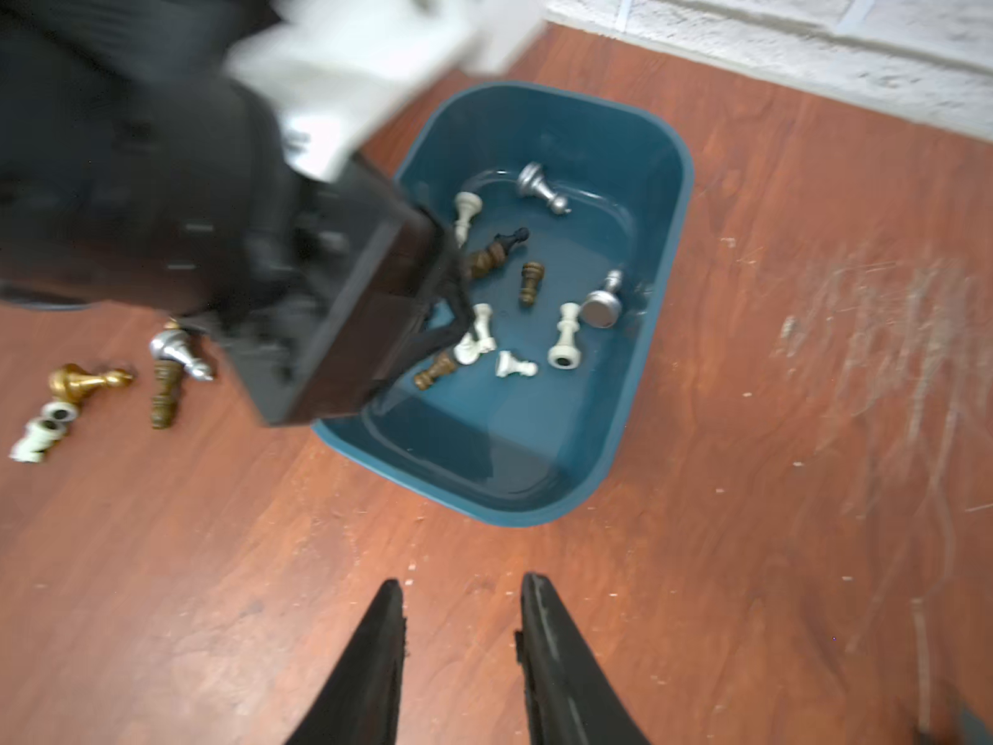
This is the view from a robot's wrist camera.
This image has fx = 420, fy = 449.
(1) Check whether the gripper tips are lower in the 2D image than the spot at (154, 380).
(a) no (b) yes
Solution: b
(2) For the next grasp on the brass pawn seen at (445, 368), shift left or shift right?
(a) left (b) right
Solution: a
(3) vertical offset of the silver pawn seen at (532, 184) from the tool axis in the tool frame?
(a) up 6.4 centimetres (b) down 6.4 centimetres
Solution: a
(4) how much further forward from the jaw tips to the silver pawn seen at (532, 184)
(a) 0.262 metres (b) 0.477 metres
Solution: a
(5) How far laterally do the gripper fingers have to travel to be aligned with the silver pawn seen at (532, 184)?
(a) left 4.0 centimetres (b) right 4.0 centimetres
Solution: b
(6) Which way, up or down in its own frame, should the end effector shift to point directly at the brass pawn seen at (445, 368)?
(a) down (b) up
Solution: a
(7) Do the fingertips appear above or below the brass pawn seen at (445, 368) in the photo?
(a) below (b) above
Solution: a
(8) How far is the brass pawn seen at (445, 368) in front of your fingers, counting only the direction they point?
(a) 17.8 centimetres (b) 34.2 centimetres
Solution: a
